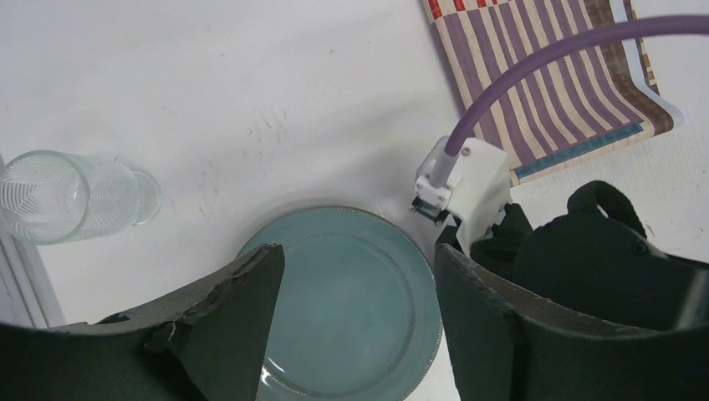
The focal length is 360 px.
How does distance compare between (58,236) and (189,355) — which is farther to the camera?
(58,236)

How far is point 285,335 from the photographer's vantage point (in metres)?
0.382

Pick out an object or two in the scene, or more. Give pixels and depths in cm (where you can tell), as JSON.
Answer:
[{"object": "clear ribbed glass", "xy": [67, 196]}, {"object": "plate", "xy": [351, 309], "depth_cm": 38.3}]

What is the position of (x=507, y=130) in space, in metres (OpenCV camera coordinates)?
(0.150, -0.086, 0.368)

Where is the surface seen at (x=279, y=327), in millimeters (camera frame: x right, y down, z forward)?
(-83, 116, 381)

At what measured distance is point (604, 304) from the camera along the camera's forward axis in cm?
14.4

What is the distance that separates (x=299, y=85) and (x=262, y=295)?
294mm

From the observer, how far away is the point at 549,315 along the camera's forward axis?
0.250ft

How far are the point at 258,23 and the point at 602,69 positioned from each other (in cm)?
35.8

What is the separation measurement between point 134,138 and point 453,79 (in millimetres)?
333

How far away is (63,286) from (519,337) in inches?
18.09

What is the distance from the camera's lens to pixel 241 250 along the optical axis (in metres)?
0.374

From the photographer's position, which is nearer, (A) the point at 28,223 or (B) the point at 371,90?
(A) the point at 28,223

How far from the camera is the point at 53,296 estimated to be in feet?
1.251

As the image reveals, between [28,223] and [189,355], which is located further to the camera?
[28,223]

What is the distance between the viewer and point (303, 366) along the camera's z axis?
1.259 feet

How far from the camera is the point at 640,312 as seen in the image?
136 millimetres

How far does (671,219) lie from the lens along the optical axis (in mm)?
393
